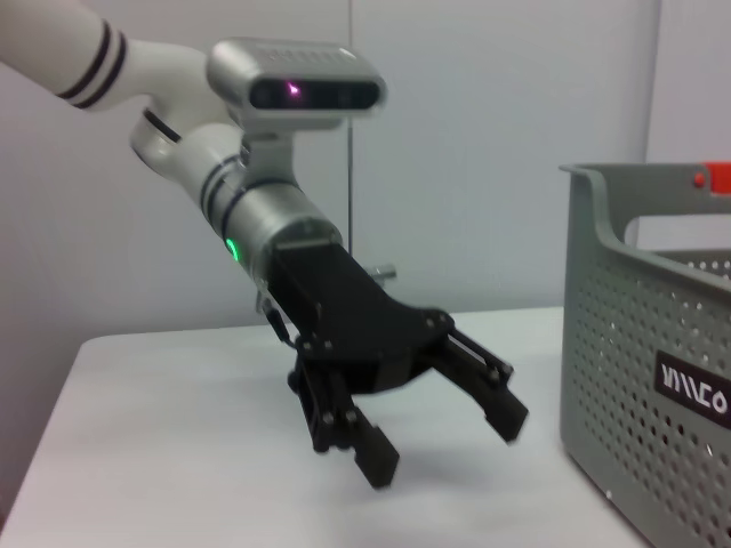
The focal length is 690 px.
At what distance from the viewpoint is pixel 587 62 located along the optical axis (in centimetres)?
79.0

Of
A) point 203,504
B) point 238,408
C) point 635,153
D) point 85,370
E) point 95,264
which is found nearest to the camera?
point 203,504

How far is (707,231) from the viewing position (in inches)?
29.16

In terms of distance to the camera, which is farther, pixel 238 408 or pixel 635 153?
pixel 635 153

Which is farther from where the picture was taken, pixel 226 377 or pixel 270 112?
pixel 226 377

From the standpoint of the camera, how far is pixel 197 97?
0.468m

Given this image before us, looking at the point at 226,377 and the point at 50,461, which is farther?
the point at 226,377

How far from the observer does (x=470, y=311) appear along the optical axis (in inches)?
33.38

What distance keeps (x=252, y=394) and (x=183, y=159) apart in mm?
207

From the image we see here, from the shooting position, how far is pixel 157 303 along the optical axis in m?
0.750

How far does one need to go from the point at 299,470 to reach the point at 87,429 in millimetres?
170

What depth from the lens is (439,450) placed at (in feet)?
1.572

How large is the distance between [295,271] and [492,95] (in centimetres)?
48.6

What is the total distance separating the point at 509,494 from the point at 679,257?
0.714 ft

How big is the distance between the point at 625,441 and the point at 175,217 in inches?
20.32

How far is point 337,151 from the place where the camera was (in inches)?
30.24

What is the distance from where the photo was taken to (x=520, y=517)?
0.402 meters

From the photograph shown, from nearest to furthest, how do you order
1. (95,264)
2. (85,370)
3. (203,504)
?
1. (203,504)
2. (85,370)
3. (95,264)

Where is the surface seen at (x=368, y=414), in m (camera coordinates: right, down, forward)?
(-0.004, 0.107, 0.531)

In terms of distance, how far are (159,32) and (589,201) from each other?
1.605 ft

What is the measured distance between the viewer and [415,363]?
0.367 metres

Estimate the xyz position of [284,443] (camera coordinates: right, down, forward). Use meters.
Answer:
(-0.062, 0.118, 0.487)

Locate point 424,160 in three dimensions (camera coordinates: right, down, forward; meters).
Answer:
(0.059, -0.133, 0.790)
